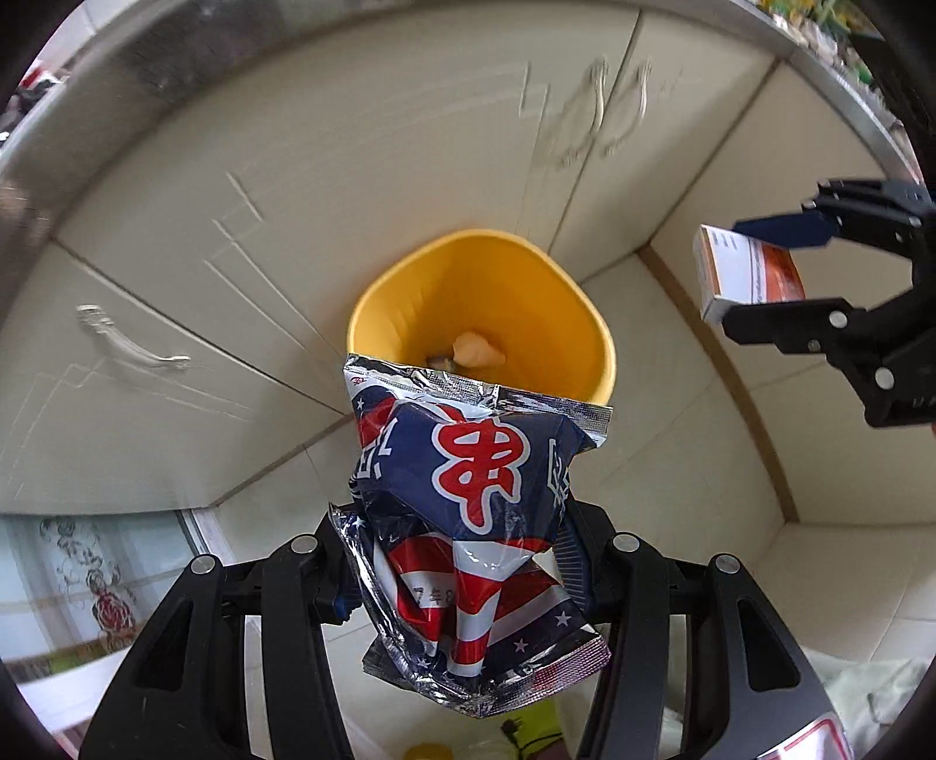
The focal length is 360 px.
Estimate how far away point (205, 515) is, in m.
0.684
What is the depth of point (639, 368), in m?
0.826
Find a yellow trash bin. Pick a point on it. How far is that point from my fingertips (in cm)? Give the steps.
Where the fingertips would meet: at (464, 477), depth ≈ 13.1 cm
Yellow trash bin: at (410, 293), depth ≈ 37.0 cm
Forward = object depth - fingertip depth = 37.0 - 13.1 = 23.9 cm
Right of the fingertips ≈ -5.8 cm
Down from the fingertips ≈ -13.1 cm
Straight-line distance = sqrt(forward^2 + right^2 + down^2) = sqrt(23.9^2 + (-5.8)^2 + (-13.1)^2) = 27.9 cm
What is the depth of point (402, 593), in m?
0.065
